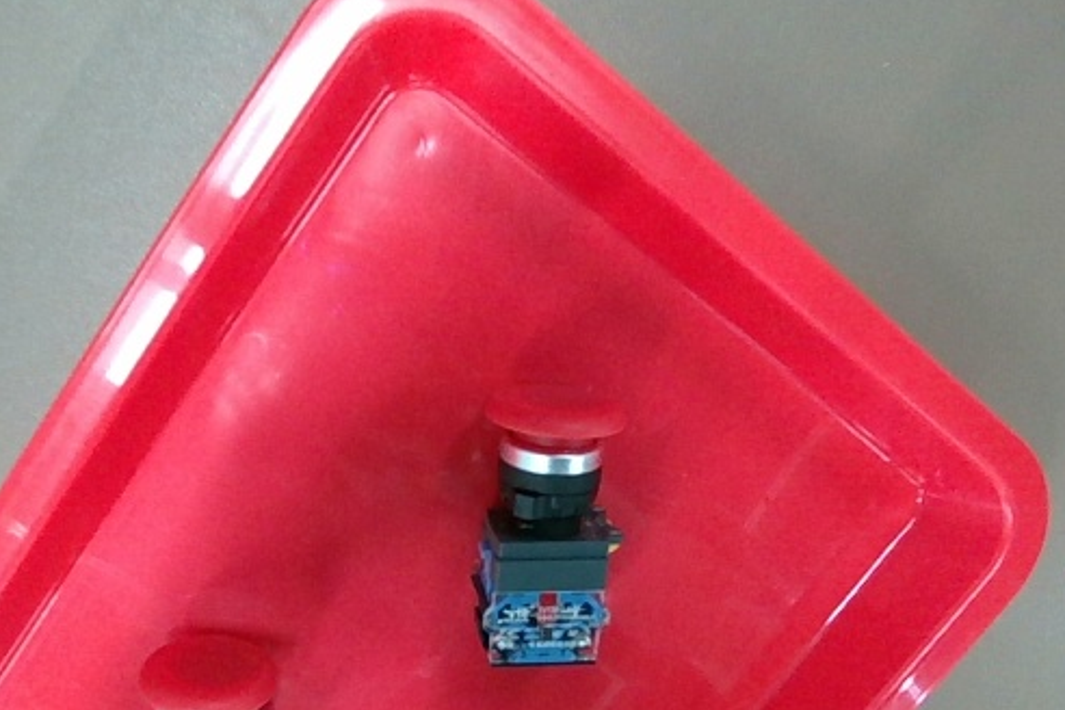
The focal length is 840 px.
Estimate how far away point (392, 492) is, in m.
0.252
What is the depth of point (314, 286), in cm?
23.3
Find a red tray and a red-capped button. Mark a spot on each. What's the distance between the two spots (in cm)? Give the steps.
Red tray: at (440, 211), depth ~ 23.2 cm
Red-capped button: at (211, 678), depth ~ 23.6 cm
Gap across the image ~ 14.5 cm
Depth gap = 23.6 - 23.2 = 0.4 cm
Distance = sqrt(gap across the image**2 + depth gap**2) = sqrt(14.5**2 + 0.4**2) = 14.5 cm
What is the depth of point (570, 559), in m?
0.232
